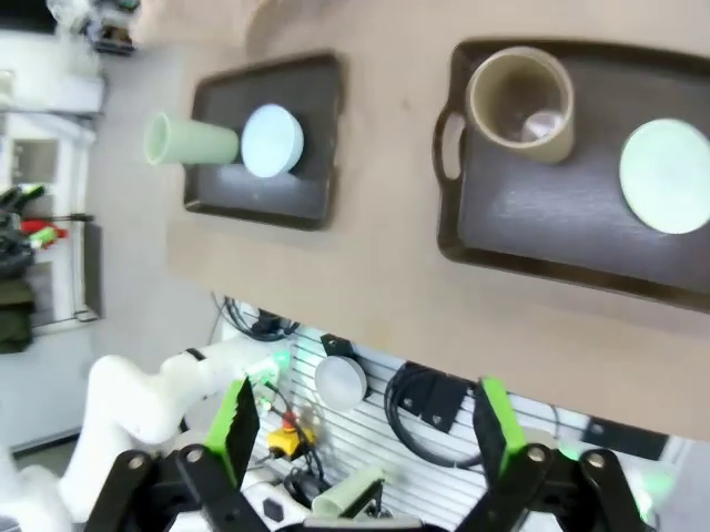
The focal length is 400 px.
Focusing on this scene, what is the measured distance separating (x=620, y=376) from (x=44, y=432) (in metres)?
4.816

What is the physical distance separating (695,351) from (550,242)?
0.231 meters

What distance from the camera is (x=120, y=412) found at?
2.013 feet

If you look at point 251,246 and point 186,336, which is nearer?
point 251,246

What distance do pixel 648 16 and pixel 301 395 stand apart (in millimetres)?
959

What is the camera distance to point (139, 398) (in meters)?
0.614

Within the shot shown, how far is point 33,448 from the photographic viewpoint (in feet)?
9.830

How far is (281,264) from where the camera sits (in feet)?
2.245

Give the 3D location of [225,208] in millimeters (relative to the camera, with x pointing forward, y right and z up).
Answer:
(741, -251, 125)

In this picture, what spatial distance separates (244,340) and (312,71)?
0.601m

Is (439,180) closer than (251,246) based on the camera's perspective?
Yes

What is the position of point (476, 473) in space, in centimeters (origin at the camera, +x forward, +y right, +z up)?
(67.8, 22.8, -38.0)

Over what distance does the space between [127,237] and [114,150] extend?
821 millimetres

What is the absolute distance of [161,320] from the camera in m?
2.666

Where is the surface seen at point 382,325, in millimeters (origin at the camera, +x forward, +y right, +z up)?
(584, 37, -75)

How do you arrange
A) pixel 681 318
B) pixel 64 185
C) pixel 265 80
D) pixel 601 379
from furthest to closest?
pixel 64 185 → pixel 265 80 → pixel 601 379 → pixel 681 318

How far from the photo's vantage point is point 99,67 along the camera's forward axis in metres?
2.953

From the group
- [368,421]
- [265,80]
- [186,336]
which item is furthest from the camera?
[186,336]

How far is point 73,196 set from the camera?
3208 millimetres

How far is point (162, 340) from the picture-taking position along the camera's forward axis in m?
2.684

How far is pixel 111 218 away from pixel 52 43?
1.849 metres

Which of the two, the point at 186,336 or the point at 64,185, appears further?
the point at 64,185

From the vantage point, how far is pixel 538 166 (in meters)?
0.432
